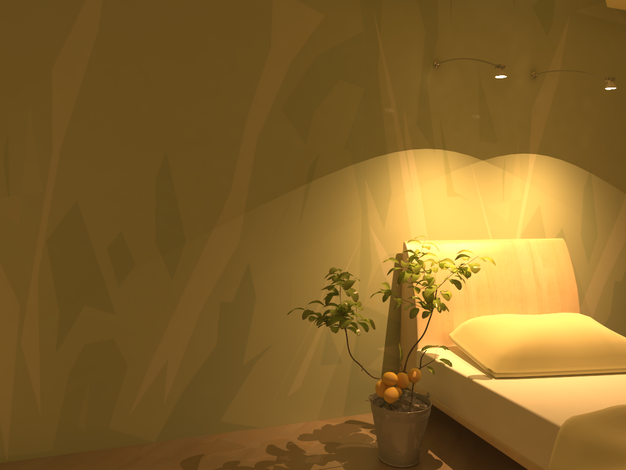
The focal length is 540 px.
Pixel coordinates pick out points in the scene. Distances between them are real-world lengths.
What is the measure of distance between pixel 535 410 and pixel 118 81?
6.76 ft

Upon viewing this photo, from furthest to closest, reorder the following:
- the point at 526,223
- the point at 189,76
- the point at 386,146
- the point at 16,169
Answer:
the point at 526,223 > the point at 386,146 > the point at 189,76 > the point at 16,169

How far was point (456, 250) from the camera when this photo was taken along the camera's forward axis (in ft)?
9.18

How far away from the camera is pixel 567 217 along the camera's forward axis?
123 inches

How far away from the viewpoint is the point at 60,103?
2.20m

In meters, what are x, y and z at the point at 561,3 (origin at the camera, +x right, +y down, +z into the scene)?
(1.38, -1.28, 3.01)

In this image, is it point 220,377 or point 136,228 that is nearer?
point 136,228

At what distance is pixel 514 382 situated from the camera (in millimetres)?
2172

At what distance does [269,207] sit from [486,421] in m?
1.30

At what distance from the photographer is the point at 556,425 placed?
1778 mm

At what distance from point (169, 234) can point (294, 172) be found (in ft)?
2.12

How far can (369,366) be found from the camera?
2776 millimetres

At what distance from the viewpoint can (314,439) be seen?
2493 mm

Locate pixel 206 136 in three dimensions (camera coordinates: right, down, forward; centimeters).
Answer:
(-47, -44, 241)

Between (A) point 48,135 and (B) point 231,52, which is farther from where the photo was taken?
(B) point 231,52

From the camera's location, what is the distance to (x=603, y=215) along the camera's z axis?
3.23 metres

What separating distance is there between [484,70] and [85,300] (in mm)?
2270

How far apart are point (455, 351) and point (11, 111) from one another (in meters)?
2.19

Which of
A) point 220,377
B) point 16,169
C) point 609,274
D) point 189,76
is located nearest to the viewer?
point 16,169

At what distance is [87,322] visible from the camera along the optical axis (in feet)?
7.56

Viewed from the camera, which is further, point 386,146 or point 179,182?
point 386,146

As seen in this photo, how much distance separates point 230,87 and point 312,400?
1.54 m

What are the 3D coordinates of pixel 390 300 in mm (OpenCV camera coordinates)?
(398, 335, 2788)
